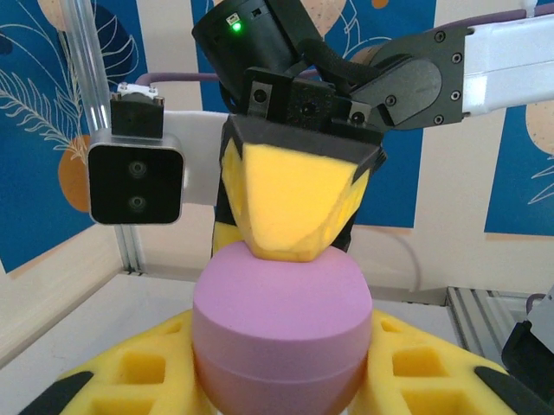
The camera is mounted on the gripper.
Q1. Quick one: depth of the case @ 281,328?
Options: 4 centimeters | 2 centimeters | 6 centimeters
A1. 6 centimeters

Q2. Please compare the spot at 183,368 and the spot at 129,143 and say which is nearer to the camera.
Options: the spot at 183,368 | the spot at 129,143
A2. the spot at 183,368

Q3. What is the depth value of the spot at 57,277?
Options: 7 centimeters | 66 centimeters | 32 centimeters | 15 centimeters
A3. 66 centimeters

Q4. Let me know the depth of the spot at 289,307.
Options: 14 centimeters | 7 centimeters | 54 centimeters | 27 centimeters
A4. 7 centimeters

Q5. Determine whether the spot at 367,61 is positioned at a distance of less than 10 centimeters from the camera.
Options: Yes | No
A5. No

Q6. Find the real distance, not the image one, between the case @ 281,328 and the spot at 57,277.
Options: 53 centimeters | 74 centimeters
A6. 74 centimeters

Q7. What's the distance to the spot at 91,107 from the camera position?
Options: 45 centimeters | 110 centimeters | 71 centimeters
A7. 71 centimeters

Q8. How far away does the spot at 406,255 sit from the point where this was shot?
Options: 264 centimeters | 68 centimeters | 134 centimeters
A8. 68 centimeters

